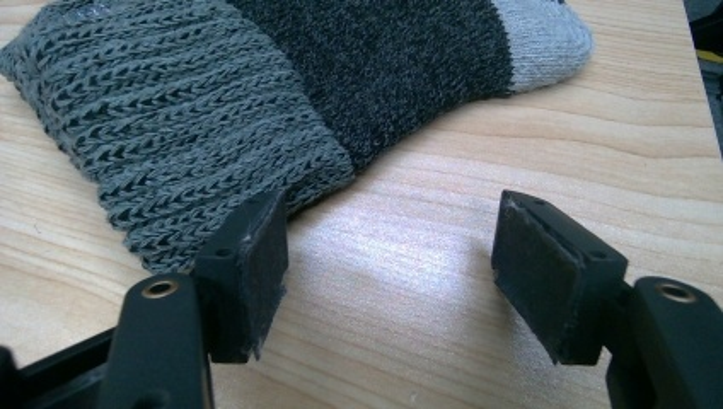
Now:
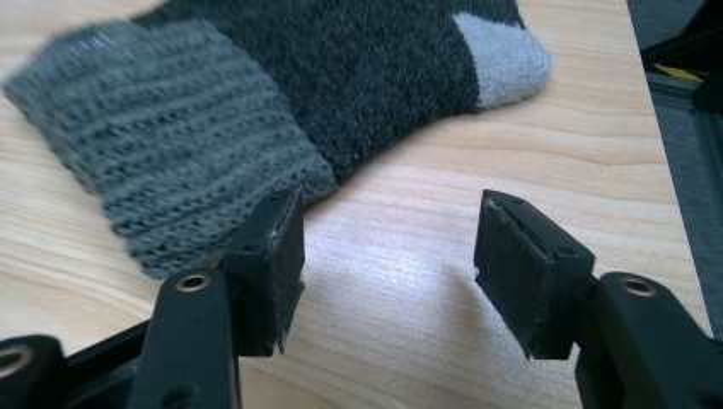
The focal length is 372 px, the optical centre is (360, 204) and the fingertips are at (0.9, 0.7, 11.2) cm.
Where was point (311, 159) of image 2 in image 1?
[327, 146]
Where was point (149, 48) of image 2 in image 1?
[148, 18]
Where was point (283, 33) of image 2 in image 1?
[297, 4]
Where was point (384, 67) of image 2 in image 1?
[407, 44]
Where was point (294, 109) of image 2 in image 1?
[308, 90]
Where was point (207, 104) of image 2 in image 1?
[212, 82]
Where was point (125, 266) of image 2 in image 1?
[126, 259]
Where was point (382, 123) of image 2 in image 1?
[405, 107]
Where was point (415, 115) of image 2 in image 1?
[441, 98]
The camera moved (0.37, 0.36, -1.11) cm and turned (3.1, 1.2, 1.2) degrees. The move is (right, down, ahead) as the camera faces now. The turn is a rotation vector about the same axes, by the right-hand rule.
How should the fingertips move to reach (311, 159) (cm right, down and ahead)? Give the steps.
In image 1: (327, 146)
Lens distortion: small
Corrected for the turn = (327, 146) rotated by (-3.1, -1.2, -1.2) degrees = (318, 167)
Shift in y = 167 - 159 = 8 px, too small to triangulate
Depth by eye: about 12.6 cm
Right of the camera = (x - centre x) * depth / focal length = (311 - 360) * 12.6 / 372 = -1.7 cm
Down from the camera = (y - centre y) * depth / focal length = (159 - 204) * 12.6 / 372 = -1.5 cm
Offset = (right, down, depth) - fingertips = (-1.7, -1.5, 12.6) - (0.9, 0.7, 11.2) = (-2.6, -2.2, 1.4) cm
Between the fingers? no
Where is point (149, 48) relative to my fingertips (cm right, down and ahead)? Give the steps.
In image 1: (148, 18)
Lens distortion: small, but there's too little parallax to triangulate reliably
Depth by eye: about 12.1 cm
Right of the camera = (x - centre x) * depth / focal length = (149 - 360) * 12.1 / 372 = -6.9 cm
Down from the camera = (y - centre y) * depth / focal length = (48 - 204) * 12.1 / 372 = -5.1 cm
Offset = (right, down, depth) - fingertips = (-6.9, -5.1, 12.1) - (0.9, 0.7, 11.2) = (-7.8, -5.8, 0.9) cm
Between the fingers? no
